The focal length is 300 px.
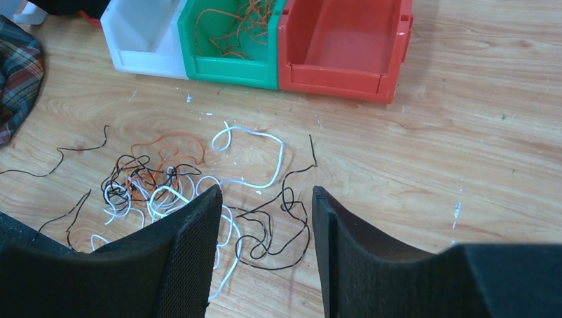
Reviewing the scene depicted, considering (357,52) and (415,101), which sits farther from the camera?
(357,52)

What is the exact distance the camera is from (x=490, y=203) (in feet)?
0.877

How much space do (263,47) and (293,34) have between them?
83mm

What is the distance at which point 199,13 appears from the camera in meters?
0.350

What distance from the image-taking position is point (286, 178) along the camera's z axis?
323mm

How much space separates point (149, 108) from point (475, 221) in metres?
0.398

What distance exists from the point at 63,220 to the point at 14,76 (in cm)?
25.6

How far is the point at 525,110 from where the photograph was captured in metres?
0.286

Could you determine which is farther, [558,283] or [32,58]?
[32,58]

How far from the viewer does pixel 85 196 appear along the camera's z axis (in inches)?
15.11

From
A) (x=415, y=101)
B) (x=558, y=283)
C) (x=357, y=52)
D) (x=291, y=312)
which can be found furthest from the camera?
(x=357, y=52)

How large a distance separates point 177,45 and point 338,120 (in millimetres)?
205

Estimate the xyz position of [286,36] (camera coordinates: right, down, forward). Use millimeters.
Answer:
(6, -122, 298)

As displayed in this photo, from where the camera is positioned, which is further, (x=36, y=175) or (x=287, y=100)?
(x=36, y=175)

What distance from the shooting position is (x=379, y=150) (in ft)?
1.013

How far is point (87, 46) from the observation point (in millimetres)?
489

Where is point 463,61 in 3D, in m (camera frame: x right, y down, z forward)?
(0.195, -0.103, 0.317)

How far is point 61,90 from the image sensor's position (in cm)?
46.8

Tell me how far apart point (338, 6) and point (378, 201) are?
25.2 cm

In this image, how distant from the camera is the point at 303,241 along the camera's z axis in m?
0.297

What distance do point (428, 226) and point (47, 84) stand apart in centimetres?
58.3

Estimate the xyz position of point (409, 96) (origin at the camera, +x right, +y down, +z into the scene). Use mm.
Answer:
(137, -67, 320)

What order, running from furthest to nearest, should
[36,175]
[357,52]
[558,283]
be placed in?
[36,175], [357,52], [558,283]
